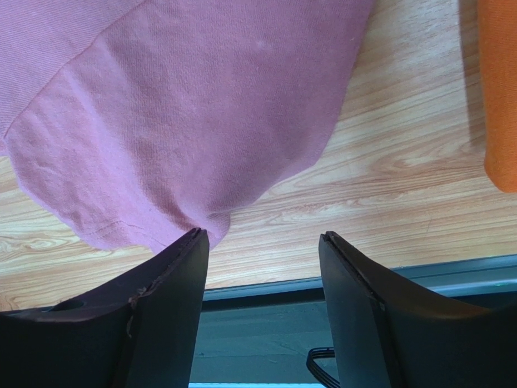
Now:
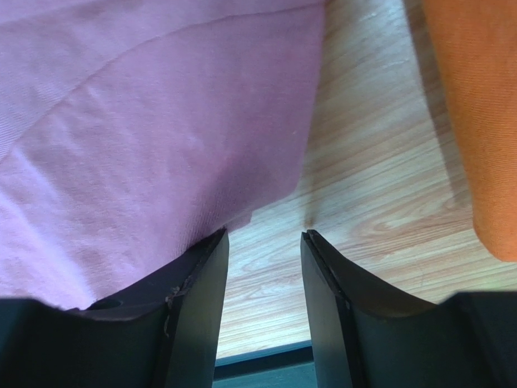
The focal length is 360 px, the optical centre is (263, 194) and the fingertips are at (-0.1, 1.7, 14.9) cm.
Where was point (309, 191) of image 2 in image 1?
[342, 118]
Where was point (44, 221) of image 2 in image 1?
[111, 111]
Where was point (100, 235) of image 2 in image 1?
[156, 131]
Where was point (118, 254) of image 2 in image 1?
[168, 152]
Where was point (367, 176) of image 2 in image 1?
[396, 109]
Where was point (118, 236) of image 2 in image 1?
[172, 134]
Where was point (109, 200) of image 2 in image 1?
[170, 99]
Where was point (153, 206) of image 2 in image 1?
[209, 106]
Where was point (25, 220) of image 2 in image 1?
[93, 109]
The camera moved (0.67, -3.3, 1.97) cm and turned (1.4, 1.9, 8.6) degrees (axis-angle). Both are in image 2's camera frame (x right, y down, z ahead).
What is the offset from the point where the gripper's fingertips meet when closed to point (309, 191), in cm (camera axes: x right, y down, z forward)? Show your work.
Same point in image 1: (342, 118)
Lens distortion: small
Without the rotation = (342, 118) rotated by (-1.4, -1.9, -8.6) degrees = (318, 118)
Parallax in y = 118 - 191 = -73 px
Pixels from centre = 118 - 194 = -76 px
Depth = (focal length * move down - pixels from centre * move ahead) / parallax = (360 * (-3.3) - (-76) * 1.97) / (-73) = (-1188 - (-149.72)) / (-73) = -1038.28 / (-73) = 14.2 cm
Right of the camera = (x - centre x) * depth / focal length = (309 - 263) * 14.2 / 360 = 1.8 cm
Down from the camera = (y - centre y) * depth / focal length = (191 - 194) * 14.2 / 360 = -0.1 cm
From the fingertips = (right, down, depth) - fingertips = (1.8, -0.1, 14.2) - (-0.1, 1.7, 14.9) = (1.9, -1.8, -0.7) cm
Would the fingertips close on that exact spot? maybe
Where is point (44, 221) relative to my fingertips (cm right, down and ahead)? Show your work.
Same point in image 1: (111, 111)
Lens distortion: small
Without the rotation = (111, 111) rotated by (-1.4, -1.9, -8.6) degrees = (87, 144)
Parallax in y = 144 - 221 = -77 px
Pixels from centre = 144 - 194 = -50 px
Depth = (focal length * move down - pixels from centre * move ahead) / parallax = (360 * (-3.3) - (-50) * 1.97) / (-77) = (-1188 - (-98.5)) / (-77) = -1089.5 / (-77) = 14.1 cm
Right of the camera = (x - centre x) * depth / focal length = (44 - 263) * 14.1 / 360 = -8.6 cm
Down from the camera = (y - centre y) * depth / focal length = (221 - 194) * 14.1 / 360 = 1.1 cm
From the fingertips = (right, down, depth) - fingertips = (-8.6, 1.1, 14.1) - (-0.1, 1.7, 14.9) = (-8.5, -0.6, -0.8) cm
Would the fingertips close on that exact spot? no
